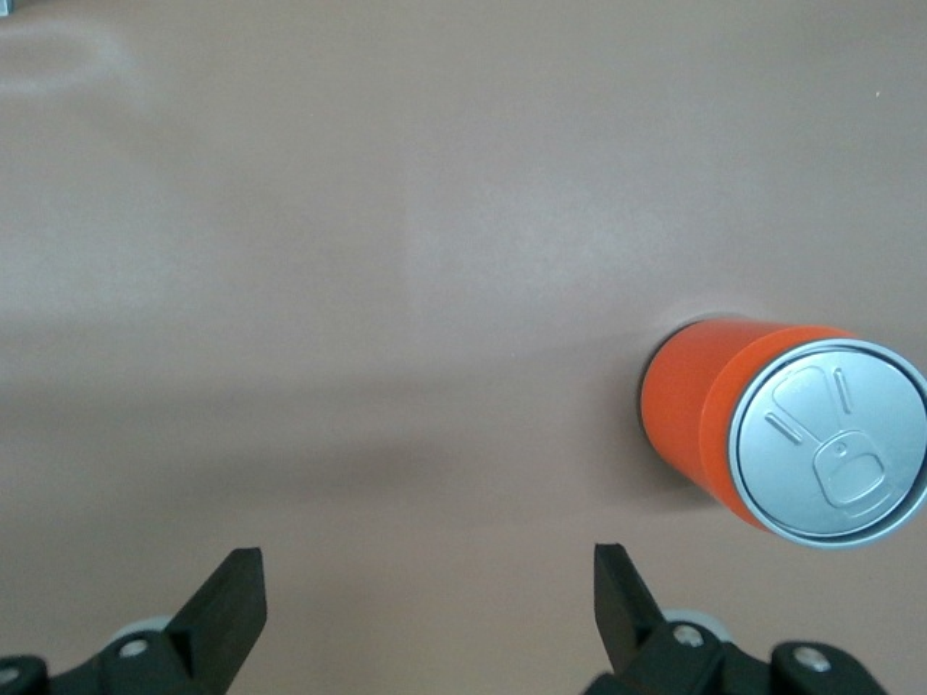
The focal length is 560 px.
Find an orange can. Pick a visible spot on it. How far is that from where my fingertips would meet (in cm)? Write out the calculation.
Where the fingertips would meet: at (430, 553), depth ≈ 16.4 cm
Orange can: at (797, 423), depth ≈ 42.8 cm
Forward = object depth − fingertip depth = 42.8 − 16.4 = 26.4 cm
Right of the fingertips ≈ 26.5 cm
Down from the fingertips ≈ -0.3 cm
Straight-line distance = √(forward² + right² + down²) = √(26.4² + 26.5² + (-0.3)²) = 37.4 cm
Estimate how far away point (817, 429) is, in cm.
42.8
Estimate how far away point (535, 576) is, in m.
0.653
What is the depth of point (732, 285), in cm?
61.6
